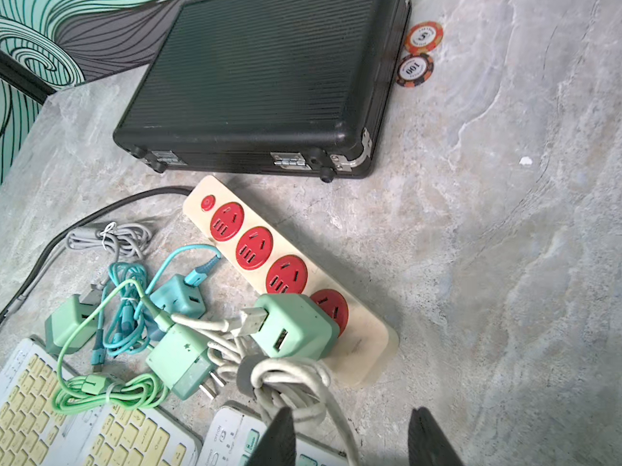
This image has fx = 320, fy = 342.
what's the real distance the yellow-keyed keyboard at (43, 447) to the cream power strip at (277, 268)
Measure in metres. Answer in JSON.
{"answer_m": 0.294}
Quick one: depth of the yellow-keyed keyboard at (43, 447), in metres? Answer in JSON.
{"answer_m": 0.339}
Does the green cube at (292, 327) or the cream power strip at (277, 268) sit farther from the camera? Answer in JSON.
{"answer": "cream power strip"}
If I'm looking through this camera, how far away is the spot at pixel (231, 403), in metres? Answer in JSON.
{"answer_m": 0.274}
How far away does the spot at pixel (584, 327) sit from the point where this was shot, in metres? Answer in JSON.
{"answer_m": 0.184}
farther from camera: the spot at pixel (496, 316) or the spot at pixel (308, 215)? Answer in JSON.
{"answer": "spot at pixel (308, 215)"}
